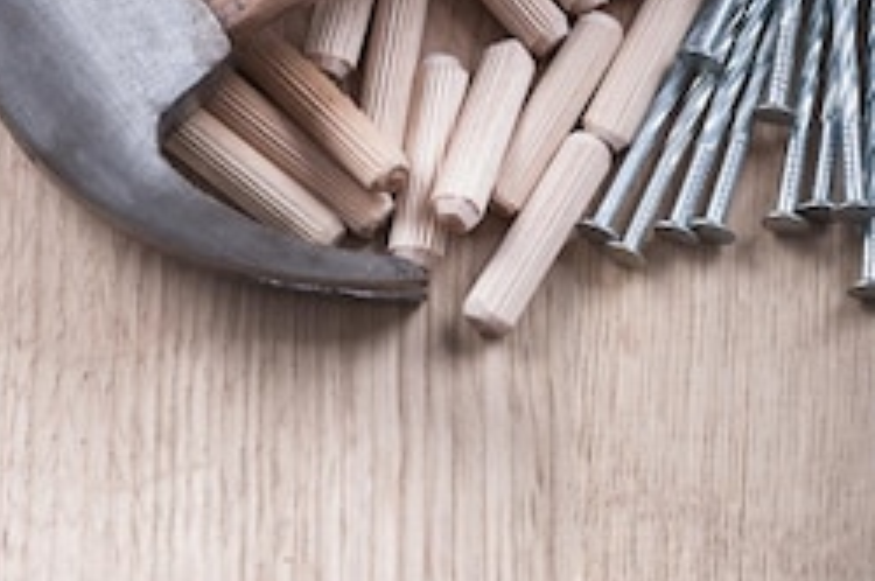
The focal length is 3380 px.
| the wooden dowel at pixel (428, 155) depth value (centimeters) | 63.4 |
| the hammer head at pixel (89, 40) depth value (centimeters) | 60.3 |
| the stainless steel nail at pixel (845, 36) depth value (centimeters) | 63.5 |
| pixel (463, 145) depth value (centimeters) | 63.3 |
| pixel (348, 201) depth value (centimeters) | 63.3 |
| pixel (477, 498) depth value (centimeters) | 63.8 |
